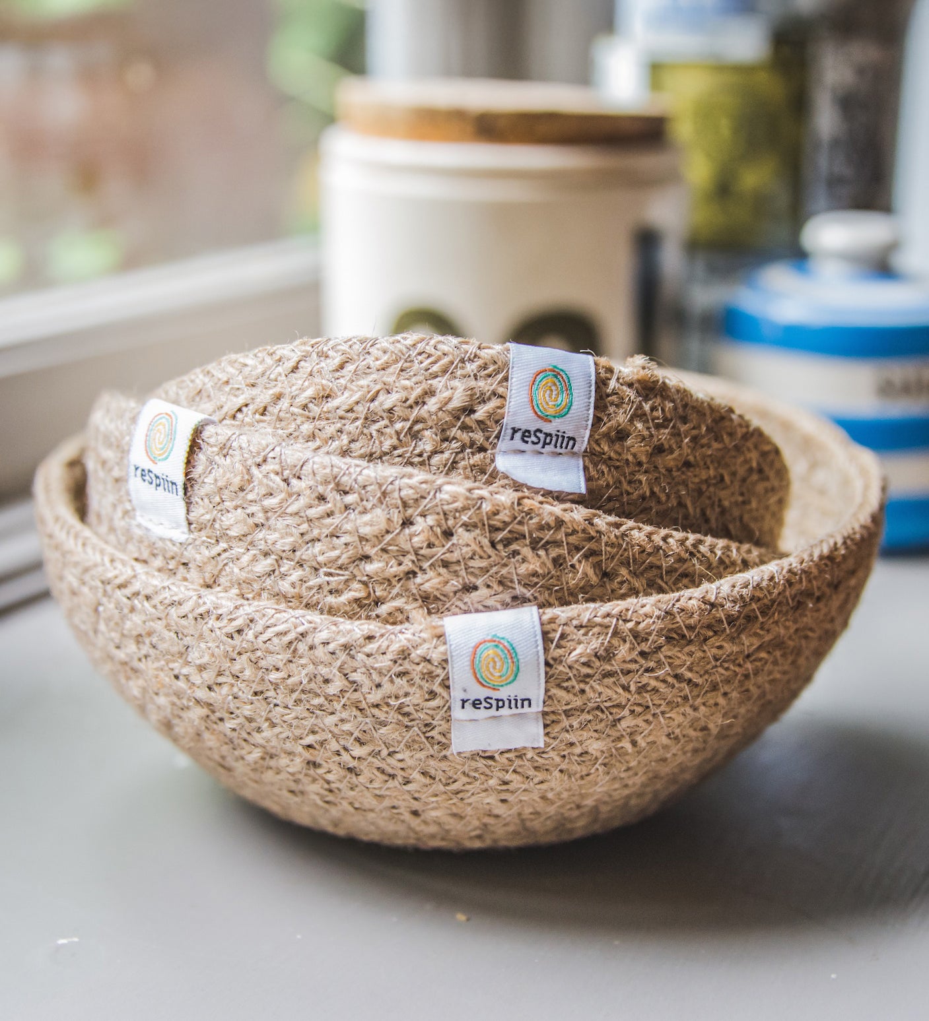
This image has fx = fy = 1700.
From where the picture was taken, the jar lid @ x=489, y=111 is about 56.6 cm away.
Looking through the camera, the nested jute bowl set is about 35.2 cm away.
The vector from the ceramic canister @ x=498, y=214 to the nested jute bowl set @ x=446, y=536 has a length of 23.2 cm.
A straight line from the spot at pixel x=342, y=620 to the jar lid @ x=489, y=111 would be 26.8 cm long.
The z-distance from the camera to the ceramic canister @ x=498, y=214 is 55.9 cm.
